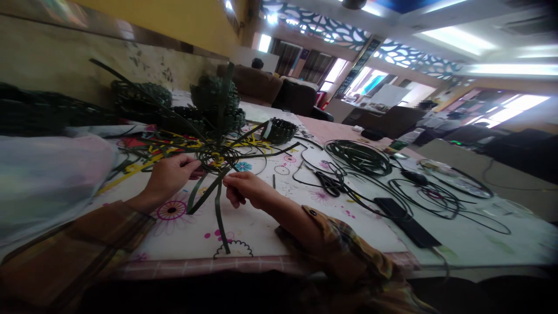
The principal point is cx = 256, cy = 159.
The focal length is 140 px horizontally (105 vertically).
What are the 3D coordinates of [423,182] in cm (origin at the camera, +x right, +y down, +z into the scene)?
(76.8, 14.1, 62.6)

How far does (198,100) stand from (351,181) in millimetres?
678

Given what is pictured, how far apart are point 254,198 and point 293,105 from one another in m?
1.72

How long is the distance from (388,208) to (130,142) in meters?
0.84

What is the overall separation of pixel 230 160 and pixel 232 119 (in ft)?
1.06

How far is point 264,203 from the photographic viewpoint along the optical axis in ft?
0.78

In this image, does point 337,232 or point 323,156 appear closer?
point 337,232

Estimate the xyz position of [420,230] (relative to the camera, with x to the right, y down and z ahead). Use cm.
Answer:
(45.0, 25.7, 37.3)

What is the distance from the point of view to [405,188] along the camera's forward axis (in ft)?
1.84

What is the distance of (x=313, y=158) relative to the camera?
0.58 m

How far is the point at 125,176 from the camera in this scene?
1.056ft

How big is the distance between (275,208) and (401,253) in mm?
357

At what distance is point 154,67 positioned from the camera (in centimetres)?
71.0

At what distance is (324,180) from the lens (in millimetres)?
456

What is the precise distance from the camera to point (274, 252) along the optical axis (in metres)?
0.25

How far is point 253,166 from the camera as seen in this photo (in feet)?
1.49

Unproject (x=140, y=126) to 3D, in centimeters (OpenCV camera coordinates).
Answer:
(-39.0, -14.7, 44.9)

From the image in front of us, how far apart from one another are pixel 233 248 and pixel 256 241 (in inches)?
1.77

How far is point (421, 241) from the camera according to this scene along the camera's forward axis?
346 mm
